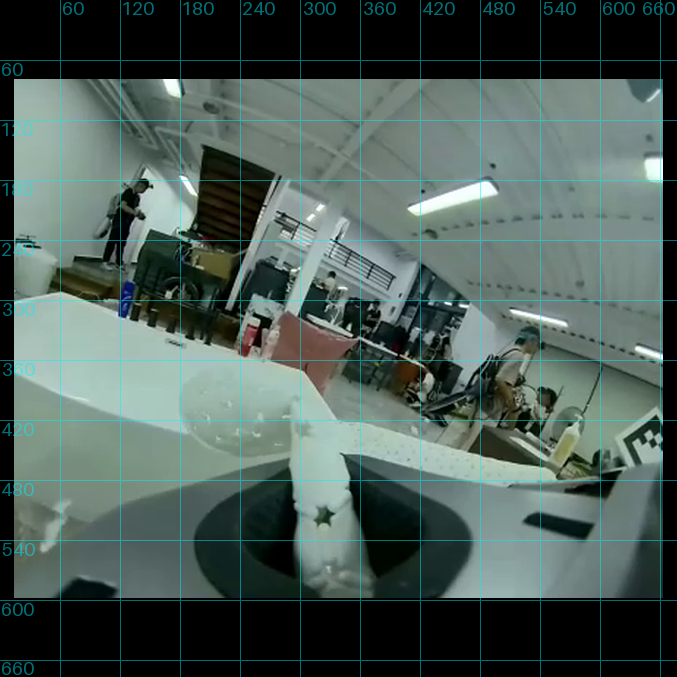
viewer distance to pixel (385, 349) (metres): 4.0
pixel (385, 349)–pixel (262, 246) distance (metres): 3.0
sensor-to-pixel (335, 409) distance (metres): 2.4
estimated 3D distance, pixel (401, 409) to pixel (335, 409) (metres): 1.6
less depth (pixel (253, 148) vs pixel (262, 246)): pixel (253, 148)
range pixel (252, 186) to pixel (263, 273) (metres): 1.7
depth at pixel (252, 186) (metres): 3.3
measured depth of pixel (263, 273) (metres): 3.2
